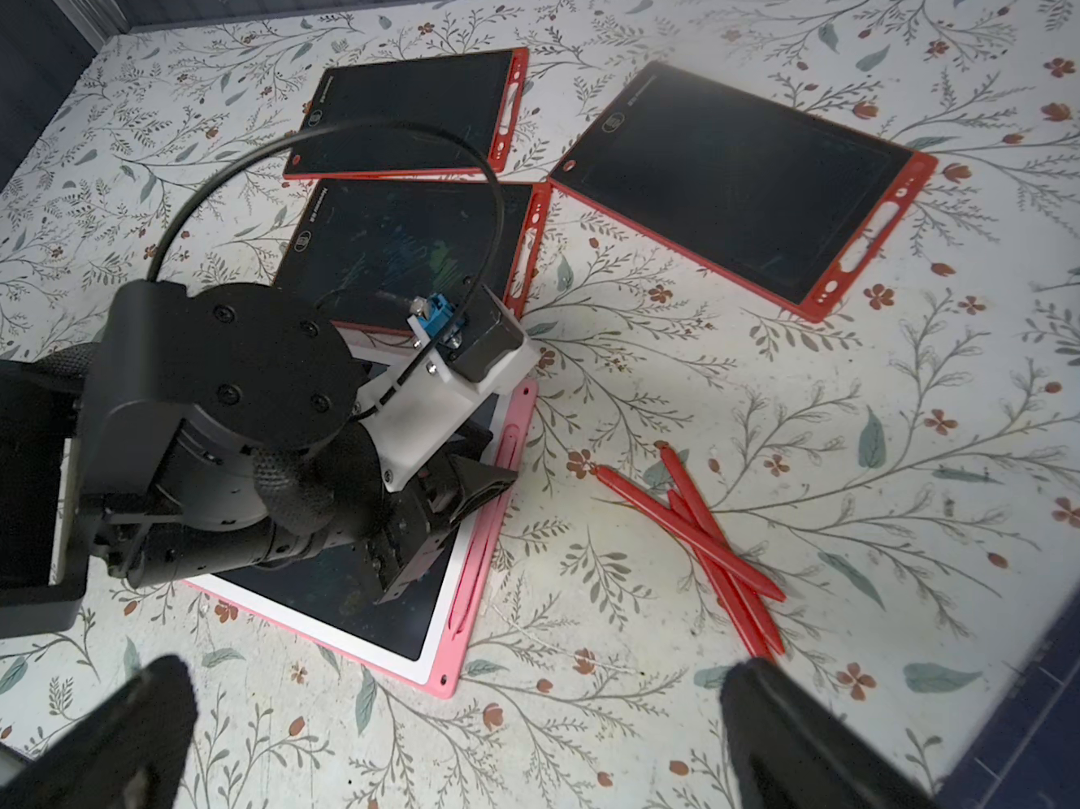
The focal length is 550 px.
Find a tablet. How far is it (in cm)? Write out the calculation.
Location: (769, 192)
Opposite edges: (613, 102), (880, 244)
Apparent span = sqrt((880 - 613)^2 + (244 - 102)^2) = 302 px
Physical span ≈ 22.1 cm
Distance from the camera = focal length * physical span / apparent span = 550 * 22.1 / 302 = 40.2 cm
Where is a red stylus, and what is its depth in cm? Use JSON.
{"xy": [639, 499], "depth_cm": 31.8}
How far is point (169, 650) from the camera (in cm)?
35.8
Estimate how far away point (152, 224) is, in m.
0.553
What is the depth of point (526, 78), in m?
0.502
